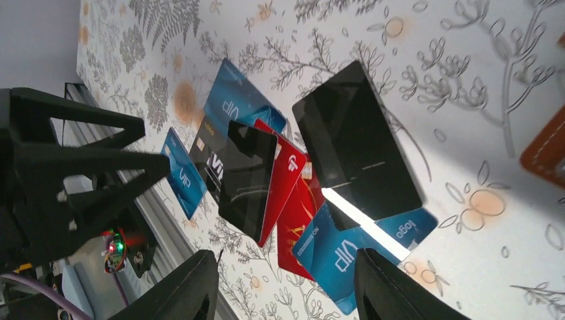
Prompt: Exchanging the blue card at (187, 183) with the black card at (358, 161), does the blue card at (187, 183) travel toward the image's left or right side? Return JSON.
Response: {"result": "right"}

Prompt: Gripper shoves the blue card at (187, 183) sideways, camera view: which way does it go, right or left? Return JSON.
Response: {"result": "left"}

Prompt: Assuming identical actual sizes, which would cover more pixels: the blue card at (187, 183) or the black card at (358, 161)? Return JSON.
Response: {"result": "the black card"}

